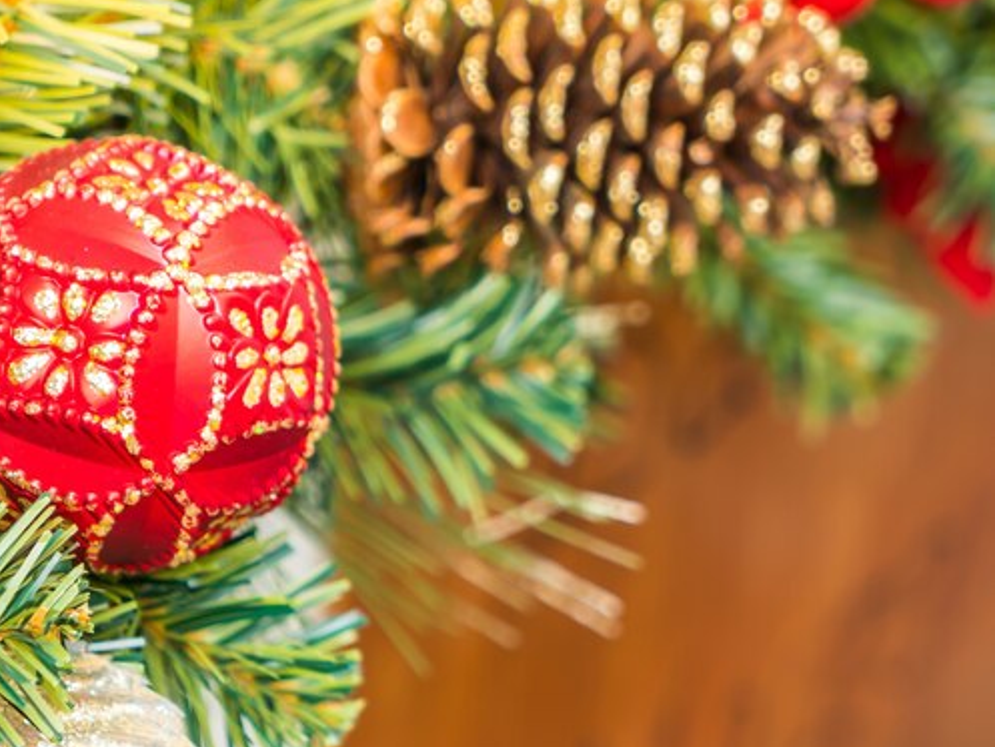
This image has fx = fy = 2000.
Subtracting the depth of the point at (393, 11) from that of the point at (993, 77) gives 7.2 cm.
Seen from the camera, the pine cone lies at a depth of 29.8 cm.
Taking depth into account, the point at (189, 511) and the pine cone @ (595, 115) are 9.6 cm apart.
Looking through the camera, the point at (189, 511) is about 24.1 cm away.
The point at (27, 449) is at a depth of 23.6 cm.
